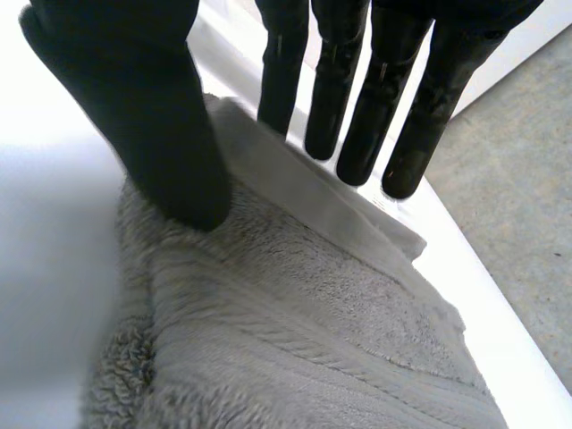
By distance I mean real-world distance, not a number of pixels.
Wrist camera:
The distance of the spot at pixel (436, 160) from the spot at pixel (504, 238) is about 23.8 cm.
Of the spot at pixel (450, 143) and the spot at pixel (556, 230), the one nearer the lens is the spot at pixel (556, 230).
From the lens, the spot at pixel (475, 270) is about 54.8 cm away.
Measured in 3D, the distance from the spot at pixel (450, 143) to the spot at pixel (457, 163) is 5.8 cm.
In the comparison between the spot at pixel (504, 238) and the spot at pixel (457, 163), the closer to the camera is the spot at pixel (504, 238).
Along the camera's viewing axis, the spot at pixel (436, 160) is 78.0 cm out.
